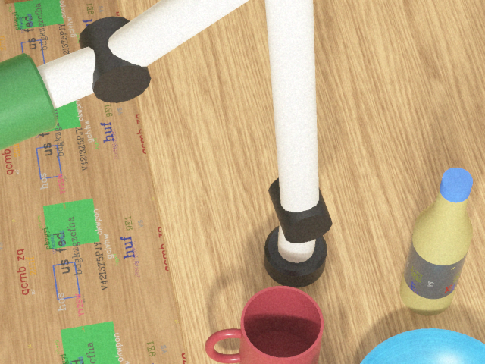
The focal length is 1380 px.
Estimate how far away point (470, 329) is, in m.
1.510
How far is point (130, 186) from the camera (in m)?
2.634
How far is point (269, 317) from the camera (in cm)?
146.9
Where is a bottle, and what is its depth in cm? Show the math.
Location: (439, 247)
Opposite edges: (413, 233), (468, 249)
Apparent size = sqrt((468 - 413)^2 + (249 - 233)^2) = 57 px
True size: about 5.9 cm
Depth = focal length * true size / apparent size = 1380 * 5.9 / 57 = 142.8 cm
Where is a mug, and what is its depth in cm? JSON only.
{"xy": [274, 330], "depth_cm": 149.8}
